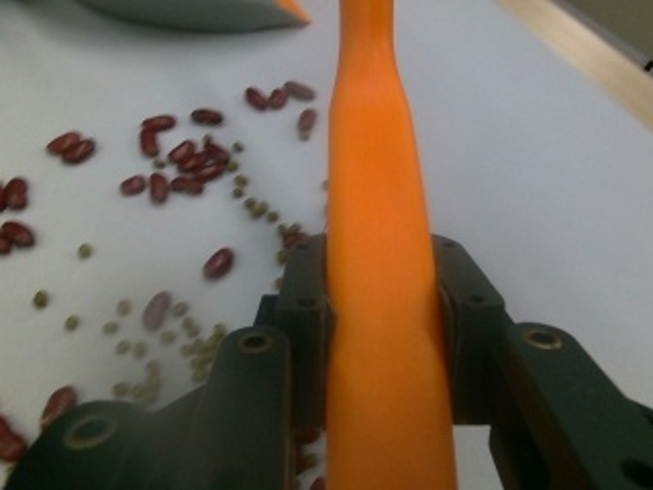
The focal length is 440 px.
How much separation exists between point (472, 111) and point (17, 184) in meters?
0.230

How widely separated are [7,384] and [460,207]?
19.2cm

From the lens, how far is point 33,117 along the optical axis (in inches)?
8.14

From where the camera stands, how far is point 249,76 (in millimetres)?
245

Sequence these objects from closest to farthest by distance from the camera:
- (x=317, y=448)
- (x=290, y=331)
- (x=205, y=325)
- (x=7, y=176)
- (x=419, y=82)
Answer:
(x=290, y=331) → (x=317, y=448) → (x=205, y=325) → (x=7, y=176) → (x=419, y=82)

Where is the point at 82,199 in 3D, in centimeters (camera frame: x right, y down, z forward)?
(-10.2, -1.9, 18.6)

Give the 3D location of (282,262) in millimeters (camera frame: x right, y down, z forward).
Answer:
(-18, 7, 182)

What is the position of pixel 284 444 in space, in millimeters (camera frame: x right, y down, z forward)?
(-5, 23, 51)

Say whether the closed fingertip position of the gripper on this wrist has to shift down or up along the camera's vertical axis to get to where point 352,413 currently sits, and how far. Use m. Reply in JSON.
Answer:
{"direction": "down", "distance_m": 0.020}

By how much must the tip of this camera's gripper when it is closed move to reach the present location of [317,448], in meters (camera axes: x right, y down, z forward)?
(-0.013, 0.055, 0.025)

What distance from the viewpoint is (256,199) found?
0.644 feet

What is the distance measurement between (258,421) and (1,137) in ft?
0.689

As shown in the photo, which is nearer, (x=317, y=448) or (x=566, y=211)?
(x=317, y=448)

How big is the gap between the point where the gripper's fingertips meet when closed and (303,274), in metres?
0.029

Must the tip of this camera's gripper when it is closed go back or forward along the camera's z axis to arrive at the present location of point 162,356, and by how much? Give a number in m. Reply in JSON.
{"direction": "forward", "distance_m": 0.042}

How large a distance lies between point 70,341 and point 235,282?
6.0cm

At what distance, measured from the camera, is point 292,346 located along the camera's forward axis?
77 mm

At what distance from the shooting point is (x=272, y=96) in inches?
9.16

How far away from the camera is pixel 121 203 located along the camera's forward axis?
187 millimetres

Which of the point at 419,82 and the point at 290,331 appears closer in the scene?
the point at 290,331

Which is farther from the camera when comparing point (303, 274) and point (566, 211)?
point (566, 211)

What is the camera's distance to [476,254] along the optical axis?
0.199m

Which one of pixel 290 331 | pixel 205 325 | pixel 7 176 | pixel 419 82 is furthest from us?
pixel 419 82

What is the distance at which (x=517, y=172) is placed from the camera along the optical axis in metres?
0.232

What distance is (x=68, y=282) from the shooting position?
16.5cm

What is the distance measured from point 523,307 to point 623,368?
0.045m

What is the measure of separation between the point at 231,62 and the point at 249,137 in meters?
0.061
